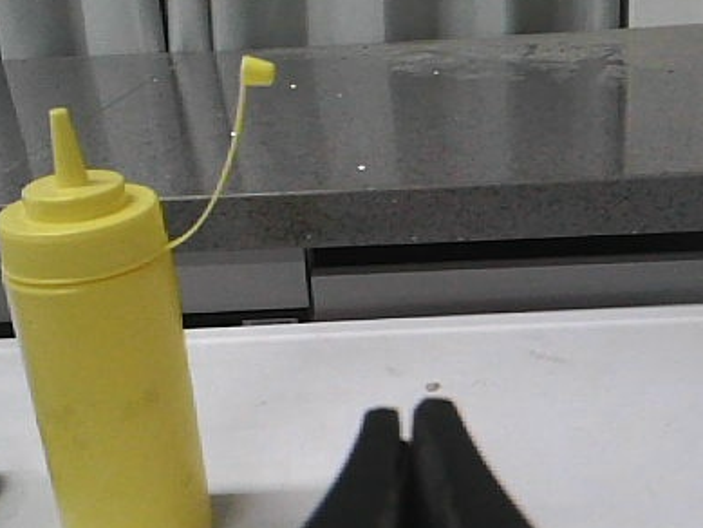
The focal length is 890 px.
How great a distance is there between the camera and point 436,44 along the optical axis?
107.9 centimetres

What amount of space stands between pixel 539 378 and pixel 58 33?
36.09 inches

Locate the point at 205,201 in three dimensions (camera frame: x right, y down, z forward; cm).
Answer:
(-9.5, -4.1, 58.7)

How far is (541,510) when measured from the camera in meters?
0.414

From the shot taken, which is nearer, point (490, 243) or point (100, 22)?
point (490, 243)

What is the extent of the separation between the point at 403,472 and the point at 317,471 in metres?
0.374

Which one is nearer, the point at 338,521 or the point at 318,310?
the point at 338,521

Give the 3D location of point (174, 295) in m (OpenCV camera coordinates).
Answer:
(-0.072, 0.013, 0.371)

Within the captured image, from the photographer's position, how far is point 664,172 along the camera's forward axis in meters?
0.556

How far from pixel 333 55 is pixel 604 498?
0.752 m

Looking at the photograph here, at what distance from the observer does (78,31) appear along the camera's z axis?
1194mm

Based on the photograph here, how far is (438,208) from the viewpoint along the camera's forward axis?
569 mm

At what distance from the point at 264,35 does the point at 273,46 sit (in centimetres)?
1.9

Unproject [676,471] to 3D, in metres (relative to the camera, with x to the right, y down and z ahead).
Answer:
(0.158, 0.100, 0.429)

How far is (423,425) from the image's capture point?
105mm

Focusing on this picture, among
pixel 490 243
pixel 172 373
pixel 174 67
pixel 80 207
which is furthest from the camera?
pixel 174 67

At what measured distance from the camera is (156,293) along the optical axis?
356 millimetres

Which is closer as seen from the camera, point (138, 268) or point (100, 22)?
point (138, 268)

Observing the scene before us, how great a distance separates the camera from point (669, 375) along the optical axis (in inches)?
20.01

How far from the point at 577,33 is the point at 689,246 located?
562mm

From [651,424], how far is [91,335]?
29.0 cm

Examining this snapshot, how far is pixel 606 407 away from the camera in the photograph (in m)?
0.484

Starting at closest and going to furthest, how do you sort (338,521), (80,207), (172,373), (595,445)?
(338,521) < (80,207) < (172,373) < (595,445)
